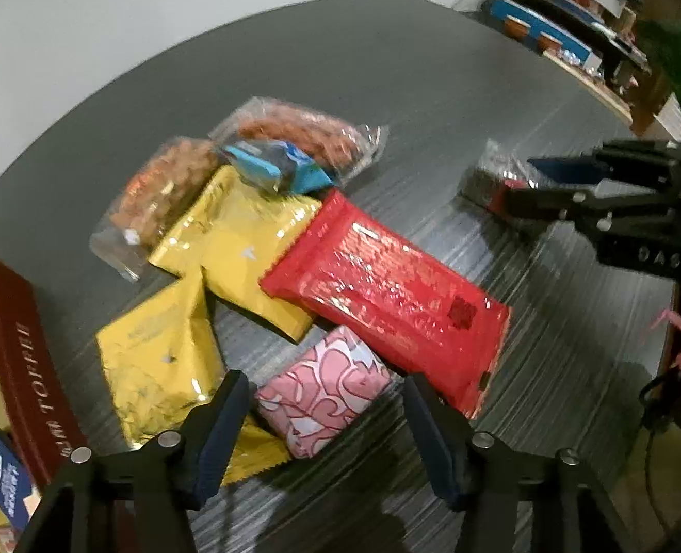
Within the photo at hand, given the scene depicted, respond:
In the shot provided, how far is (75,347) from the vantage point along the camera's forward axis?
0.428ft

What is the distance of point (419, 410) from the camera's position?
0.311 feet

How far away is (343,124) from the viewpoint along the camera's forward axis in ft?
0.589

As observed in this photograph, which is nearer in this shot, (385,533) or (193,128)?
(385,533)

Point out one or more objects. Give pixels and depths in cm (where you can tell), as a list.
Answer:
- long red packet [391,290]: 13.4 cm
- blue-labelled packet [6,476]
- small blue-wrapped sweet [272,166]: 12.9 cm
- small pink patterned packet [324,399]: 10.9 cm

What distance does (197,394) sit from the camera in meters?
0.106

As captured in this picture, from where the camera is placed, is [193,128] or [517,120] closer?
[193,128]

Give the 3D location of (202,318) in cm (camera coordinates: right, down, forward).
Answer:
(-5.8, 1.7, 12.5)

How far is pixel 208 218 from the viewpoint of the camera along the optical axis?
15.4 centimetres

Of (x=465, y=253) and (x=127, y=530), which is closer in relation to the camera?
(x=127, y=530)

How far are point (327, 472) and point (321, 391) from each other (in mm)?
43

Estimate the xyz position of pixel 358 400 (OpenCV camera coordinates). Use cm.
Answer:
(0.7, 4.5, 11.1)

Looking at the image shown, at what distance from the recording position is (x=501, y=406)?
0.133m

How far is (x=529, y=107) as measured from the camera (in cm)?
25.2

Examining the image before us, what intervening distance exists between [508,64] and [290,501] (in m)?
0.483

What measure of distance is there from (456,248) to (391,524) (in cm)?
14.5

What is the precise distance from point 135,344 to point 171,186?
0.088 m

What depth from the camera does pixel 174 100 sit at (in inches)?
8.76
